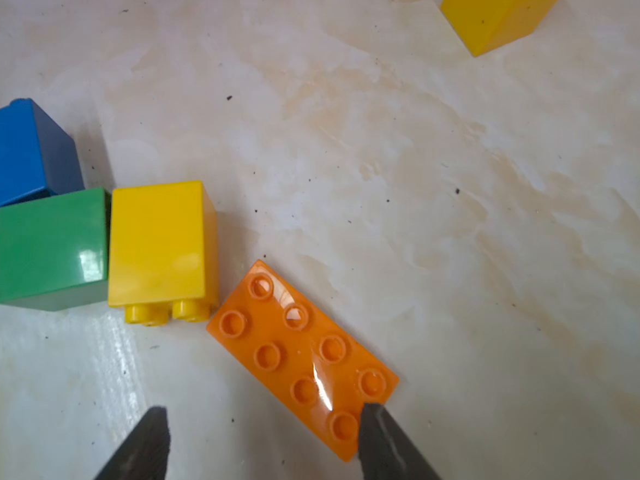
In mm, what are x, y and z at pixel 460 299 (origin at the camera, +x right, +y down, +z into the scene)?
(52, 21, 155)

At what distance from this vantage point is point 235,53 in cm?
17.2

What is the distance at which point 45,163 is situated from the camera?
12.1 cm

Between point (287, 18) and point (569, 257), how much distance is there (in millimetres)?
159

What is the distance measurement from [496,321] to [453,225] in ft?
0.123

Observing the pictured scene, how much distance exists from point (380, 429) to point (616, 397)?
0.107 metres

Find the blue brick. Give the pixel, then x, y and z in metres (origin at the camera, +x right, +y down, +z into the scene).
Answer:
(11, 159), at (-0.114, -0.028, 0.117)

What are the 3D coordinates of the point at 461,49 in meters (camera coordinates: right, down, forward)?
(0.066, -0.086, 0.185)

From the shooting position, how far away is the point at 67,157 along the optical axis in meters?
0.140

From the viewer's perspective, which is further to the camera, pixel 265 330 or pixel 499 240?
pixel 499 240

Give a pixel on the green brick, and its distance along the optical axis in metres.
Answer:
(48, 249), 0.110 metres

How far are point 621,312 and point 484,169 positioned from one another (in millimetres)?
69

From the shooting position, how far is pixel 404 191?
16.3cm

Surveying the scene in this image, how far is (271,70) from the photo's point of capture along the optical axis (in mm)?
172

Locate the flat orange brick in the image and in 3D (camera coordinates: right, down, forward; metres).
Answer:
(301, 359), at (-0.008, 0.039, 0.133)

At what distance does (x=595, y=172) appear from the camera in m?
0.174

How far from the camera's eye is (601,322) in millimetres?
158

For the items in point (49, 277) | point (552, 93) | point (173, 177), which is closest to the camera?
point (49, 277)

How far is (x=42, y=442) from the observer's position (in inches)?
4.87

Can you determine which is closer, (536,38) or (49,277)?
(49,277)
